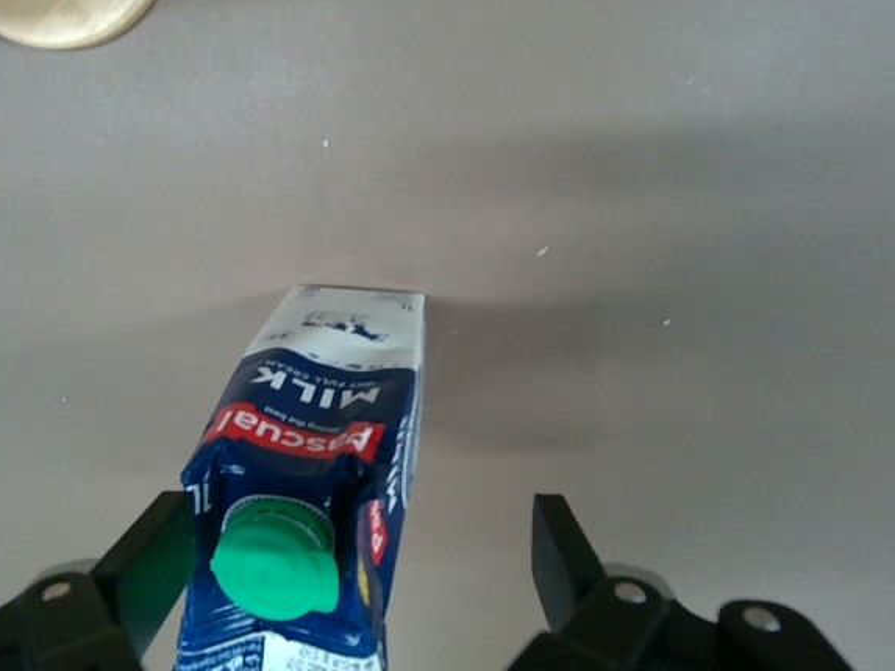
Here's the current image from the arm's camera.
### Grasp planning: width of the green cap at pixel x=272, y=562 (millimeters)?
about 33 millimeters

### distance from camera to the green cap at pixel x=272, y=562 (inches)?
about 6.2 inches

